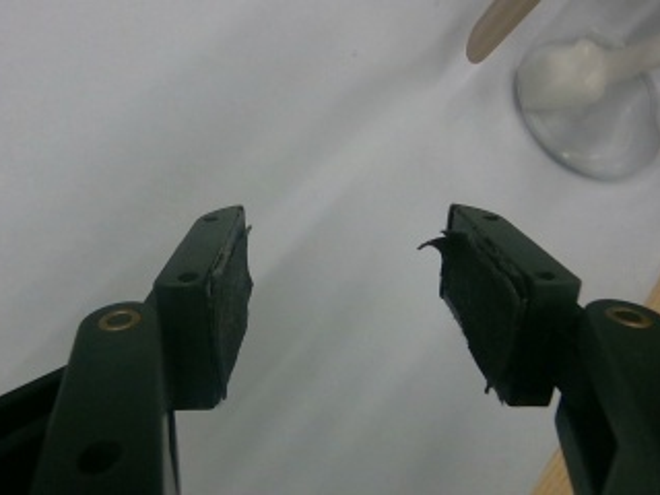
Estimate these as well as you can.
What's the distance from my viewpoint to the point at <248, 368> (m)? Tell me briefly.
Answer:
The range from the camera to the point at <248, 368> is 0.155 metres.
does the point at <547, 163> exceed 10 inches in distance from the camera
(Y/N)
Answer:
N
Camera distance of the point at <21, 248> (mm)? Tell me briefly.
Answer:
Measured from the camera, the point at <21, 248> is 149 millimetres away.
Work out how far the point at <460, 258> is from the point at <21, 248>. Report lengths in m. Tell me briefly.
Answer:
distance from the point at <460, 258> to the point at <21, 248> is roughly 0.144 metres
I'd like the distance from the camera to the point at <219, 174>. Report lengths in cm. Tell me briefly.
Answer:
The camera sees the point at <219, 174> at a depth of 16.9 centimetres.
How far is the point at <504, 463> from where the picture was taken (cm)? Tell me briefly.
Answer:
Looking through the camera, the point at <504, 463> is about 16.6 centimetres away.
